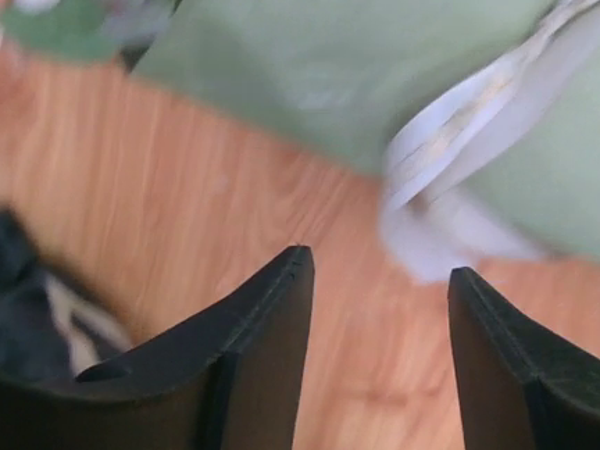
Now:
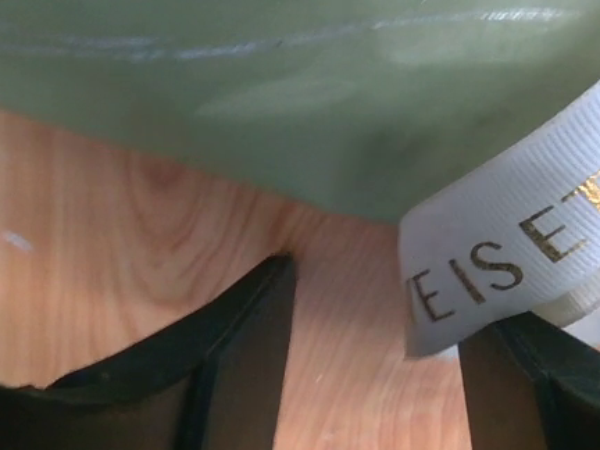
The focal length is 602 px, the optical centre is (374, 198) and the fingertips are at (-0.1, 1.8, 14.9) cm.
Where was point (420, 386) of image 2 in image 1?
[400, 285]
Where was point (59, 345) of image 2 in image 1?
[226, 244]
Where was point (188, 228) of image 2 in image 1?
[296, 182]
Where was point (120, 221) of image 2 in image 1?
[266, 177]
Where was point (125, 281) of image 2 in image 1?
[263, 210]
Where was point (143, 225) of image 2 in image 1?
[276, 180]
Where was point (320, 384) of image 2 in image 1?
[348, 276]
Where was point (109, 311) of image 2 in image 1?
[252, 227]
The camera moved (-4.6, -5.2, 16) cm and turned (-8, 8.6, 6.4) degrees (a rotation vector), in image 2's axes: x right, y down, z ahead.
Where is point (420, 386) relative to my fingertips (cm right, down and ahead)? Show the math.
Match in image 1: (400, 285)
Lens distortion: small
Corrected for the turn = (400, 285) rotated by (8, -8.6, -6.4) degrees = (314, 202)
Parallax in y = 202 - 386 = -184 px
Pixels from centre = 202 - 198 = 4 px
Depth = (focal length * move down - pixels from centre * move ahead) / parallax = (602 * (-5.2) - 4 * 16) / (-184) = (-3130.4 - 64) / (-184) = -3194.4 / (-184) = 17.4 cm
Right of the camera = (x - centre x) * depth / focal length = (420 - 374) * 17.4 / 602 = 1.3 cm
Down from the camera = (y - centre y) * depth / focal length = (386 - 198) * 17.4 / 602 = 5.4 cm
Offset = (right, down, depth) - fingertips = (1.3, 5.4, 17.4) - (-0.1, 1.8, 14.9) = (1.4, 3.6, 2.5) cm
Between the fingers? no
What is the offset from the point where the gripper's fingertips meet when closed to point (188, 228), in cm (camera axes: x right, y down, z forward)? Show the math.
Match in image 1: (296, 182)
Lens distortion: small
Corrected for the turn = (296, 182) rotated by (8, -8.6, -6.4) degrees = (194, 110)
Parallax in y = 110 - 228 = -118 px
Pixels from centre = 110 - 198 = -88 px
Depth = (focal length * move down - pixels from centre * move ahead) / parallax = (602 * (-5.2) - (-88) * 16) / (-118) = (-3130.4 - (-1408)) / (-118) = -1722.4 / (-118) = 14.6 cm
Right of the camera = (x - centre x) * depth / focal length = (188 - 374) * 14.6 / 602 = -4.5 cm
Down from the camera = (y - centre y) * depth / focal length = (228 - 198) * 14.6 / 602 = 0.7 cm
Offset = (right, down, depth) - fingertips = (-4.5, 0.7, 14.6) - (-0.1, 1.8, 14.9) = (-4.4, -1.1, -0.3) cm
Between the fingers? maybe
